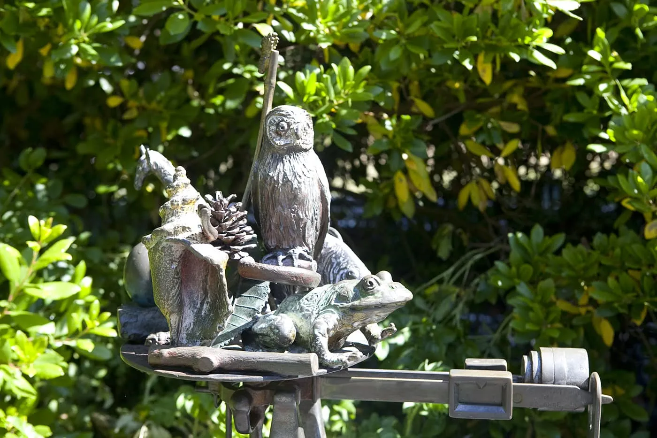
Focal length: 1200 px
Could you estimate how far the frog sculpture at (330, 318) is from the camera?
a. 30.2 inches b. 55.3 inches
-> b. 55.3 inches
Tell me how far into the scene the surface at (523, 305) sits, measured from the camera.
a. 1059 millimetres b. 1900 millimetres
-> b. 1900 millimetres
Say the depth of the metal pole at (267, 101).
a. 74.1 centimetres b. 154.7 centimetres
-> b. 154.7 centimetres
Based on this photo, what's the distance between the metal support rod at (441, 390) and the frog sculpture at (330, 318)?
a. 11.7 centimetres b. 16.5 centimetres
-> b. 16.5 centimetres
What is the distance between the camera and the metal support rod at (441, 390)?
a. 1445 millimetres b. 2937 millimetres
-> a. 1445 millimetres
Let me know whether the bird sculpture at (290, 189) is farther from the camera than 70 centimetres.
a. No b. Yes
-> b. Yes
